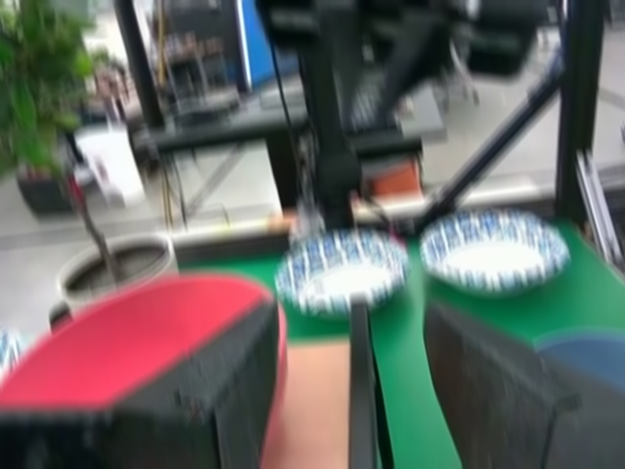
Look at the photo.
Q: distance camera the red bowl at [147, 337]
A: 0.281 m
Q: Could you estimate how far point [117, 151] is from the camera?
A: 3.745 m
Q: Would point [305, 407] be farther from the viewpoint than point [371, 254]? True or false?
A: false
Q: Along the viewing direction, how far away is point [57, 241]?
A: 3.385 m
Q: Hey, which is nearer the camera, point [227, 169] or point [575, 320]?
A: point [575, 320]
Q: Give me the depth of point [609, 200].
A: 0.692 m
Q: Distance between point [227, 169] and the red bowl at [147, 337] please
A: 3.883 m
